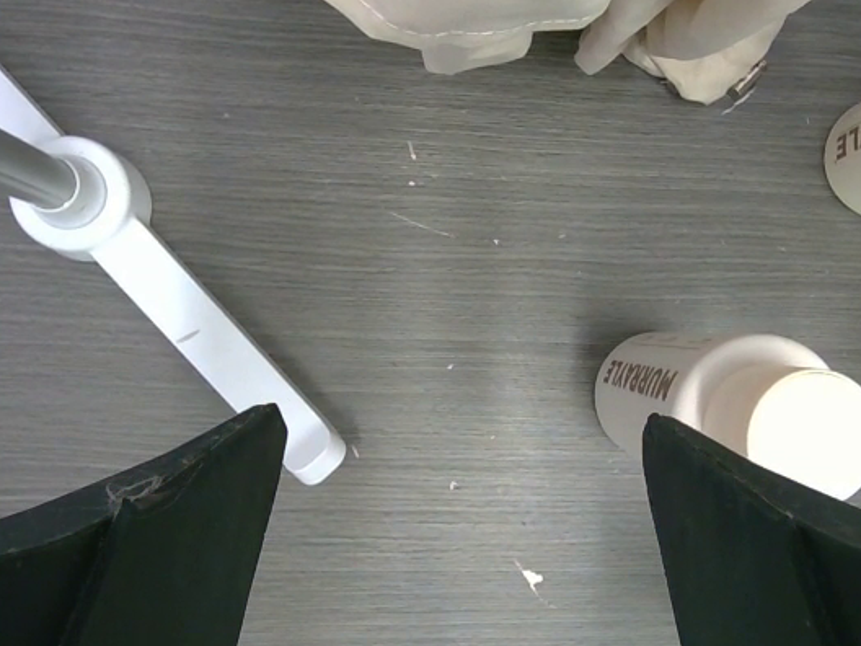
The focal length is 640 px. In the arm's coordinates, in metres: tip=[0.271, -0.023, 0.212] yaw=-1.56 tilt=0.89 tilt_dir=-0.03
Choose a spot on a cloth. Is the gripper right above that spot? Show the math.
Cloth: at (432, 7)
Spot straight below the gripper: (444, 380)
Error right in the image ≈ -0.008 m
Error up in the image ≈ 0.085 m
Image right, in the arm's axes = (cos(yaw), sin(yaw)) = (cos(-1.56), sin(-1.56)) = (0.011, -1.000)
Image up, in the arm's axes = (-sin(yaw), cos(yaw)) = (1.000, 0.011)
Move = error right · image right + error up · image up = -0.008 · (0.011, -1.000) + 0.085 · (1.000, 0.011) = (0.085, 0.009) m
Goal = tip + move = (0.271, -0.023) + (0.085, 0.009) = (0.356, -0.014) m
Length of the move = √(0.085² + 0.009²) = 0.085 m
Lined up (within 0.02 m)? 0.085 ≥ 0.02, so no
